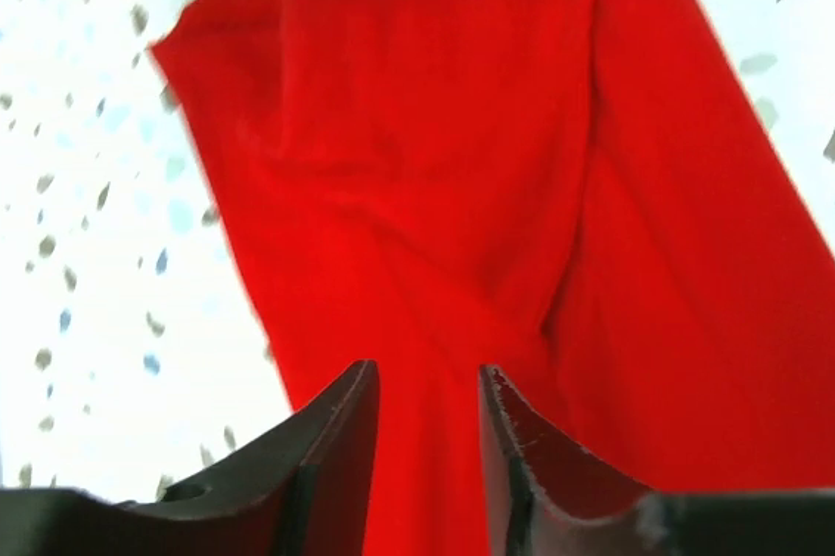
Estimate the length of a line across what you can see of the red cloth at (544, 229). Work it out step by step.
Actual size: about 22.4 cm
Endpoints: (267, 333), (769, 146)
Apparent size = sqrt((769 - 267)^2 + (333 - 146)^2) = 536 px
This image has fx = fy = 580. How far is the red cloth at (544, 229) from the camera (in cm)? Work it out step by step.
Distance from the camera = focal length * actual size / apparent size = 580 * 22.4 / 536 = 24.2 cm
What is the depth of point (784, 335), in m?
0.184
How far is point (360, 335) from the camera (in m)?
0.256
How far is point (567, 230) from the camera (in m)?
0.214
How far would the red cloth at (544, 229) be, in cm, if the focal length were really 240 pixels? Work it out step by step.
Distance from the camera = focal length * actual size / apparent size = 240 * 22.4 / 536 = 10.0 cm
